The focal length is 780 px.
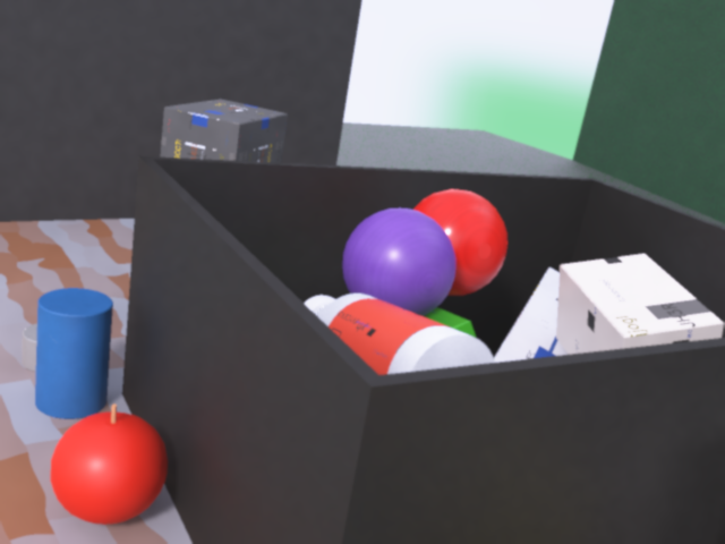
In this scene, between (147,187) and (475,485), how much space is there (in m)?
0.28

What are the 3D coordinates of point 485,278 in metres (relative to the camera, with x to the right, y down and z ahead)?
(0.079, 0.004, 0.498)

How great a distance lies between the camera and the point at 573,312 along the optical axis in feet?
1.57

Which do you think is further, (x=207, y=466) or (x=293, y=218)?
(x=293, y=218)

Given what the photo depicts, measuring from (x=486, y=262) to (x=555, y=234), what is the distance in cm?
21.6

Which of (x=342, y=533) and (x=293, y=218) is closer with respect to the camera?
(x=342, y=533)

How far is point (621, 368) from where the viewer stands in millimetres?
311

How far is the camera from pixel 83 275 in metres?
0.73

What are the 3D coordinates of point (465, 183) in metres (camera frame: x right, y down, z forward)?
(0.081, -0.070, 0.614)

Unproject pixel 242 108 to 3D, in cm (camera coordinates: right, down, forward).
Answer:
(-9.9, -13.6, 64.8)

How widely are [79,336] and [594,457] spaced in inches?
12.59

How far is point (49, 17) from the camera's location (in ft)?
2.58

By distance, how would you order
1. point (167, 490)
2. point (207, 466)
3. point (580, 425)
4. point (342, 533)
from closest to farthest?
point (342, 533)
point (580, 425)
point (207, 466)
point (167, 490)

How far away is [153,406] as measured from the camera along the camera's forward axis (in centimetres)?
47.5

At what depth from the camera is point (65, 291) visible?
512 mm

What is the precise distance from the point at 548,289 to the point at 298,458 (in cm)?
33.2

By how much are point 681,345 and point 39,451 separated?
36.5cm

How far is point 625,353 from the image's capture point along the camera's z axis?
31.3 cm

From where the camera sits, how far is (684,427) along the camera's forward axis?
350 mm

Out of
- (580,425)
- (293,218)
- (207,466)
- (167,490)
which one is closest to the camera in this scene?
(580,425)

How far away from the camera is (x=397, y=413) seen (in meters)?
0.26

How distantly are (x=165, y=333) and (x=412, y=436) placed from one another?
0.734ft

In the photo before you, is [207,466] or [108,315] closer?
[207,466]
